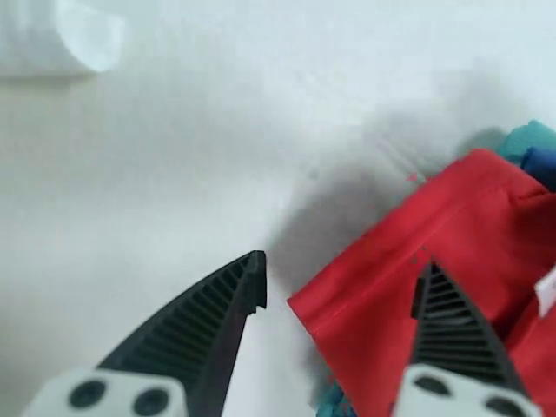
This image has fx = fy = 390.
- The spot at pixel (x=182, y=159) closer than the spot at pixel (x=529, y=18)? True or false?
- True
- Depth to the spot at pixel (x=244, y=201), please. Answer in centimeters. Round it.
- 17 cm
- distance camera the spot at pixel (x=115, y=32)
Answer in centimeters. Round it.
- 15 cm
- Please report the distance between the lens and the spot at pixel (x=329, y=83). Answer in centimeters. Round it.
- 17 cm
